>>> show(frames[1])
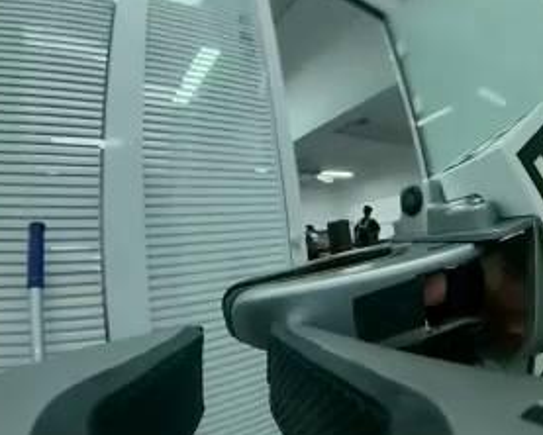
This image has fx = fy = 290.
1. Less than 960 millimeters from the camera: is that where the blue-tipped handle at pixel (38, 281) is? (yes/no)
yes
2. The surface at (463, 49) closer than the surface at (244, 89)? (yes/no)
no
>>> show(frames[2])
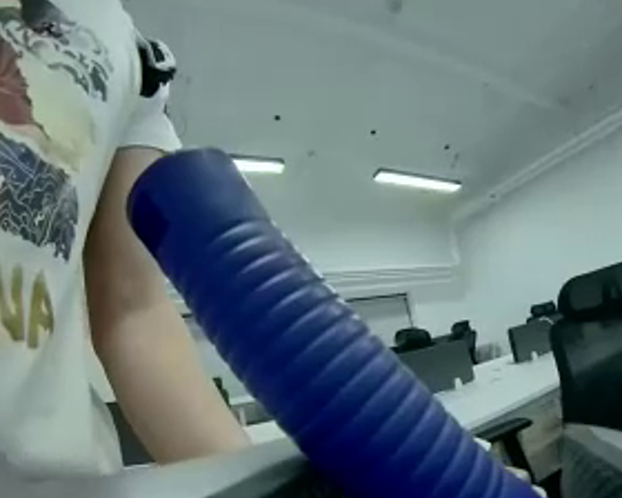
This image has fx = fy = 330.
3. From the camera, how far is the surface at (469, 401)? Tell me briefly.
Its depth is about 1285 millimeters.
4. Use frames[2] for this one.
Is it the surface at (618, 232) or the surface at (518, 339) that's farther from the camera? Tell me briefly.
The surface at (618, 232) is farther.
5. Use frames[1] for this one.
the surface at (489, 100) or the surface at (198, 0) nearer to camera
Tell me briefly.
That's the surface at (198, 0).
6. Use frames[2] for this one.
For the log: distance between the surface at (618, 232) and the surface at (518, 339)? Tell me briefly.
Straight line: 2366 millimeters.
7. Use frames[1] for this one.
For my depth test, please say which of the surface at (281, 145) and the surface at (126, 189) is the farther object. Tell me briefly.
Probably the surface at (281, 145).
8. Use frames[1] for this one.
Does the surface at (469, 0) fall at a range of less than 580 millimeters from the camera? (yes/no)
no
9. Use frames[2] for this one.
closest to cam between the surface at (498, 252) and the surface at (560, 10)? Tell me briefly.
It's the surface at (560, 10).
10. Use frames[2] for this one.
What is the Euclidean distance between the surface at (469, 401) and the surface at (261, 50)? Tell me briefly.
Close to 3131 millimeters.
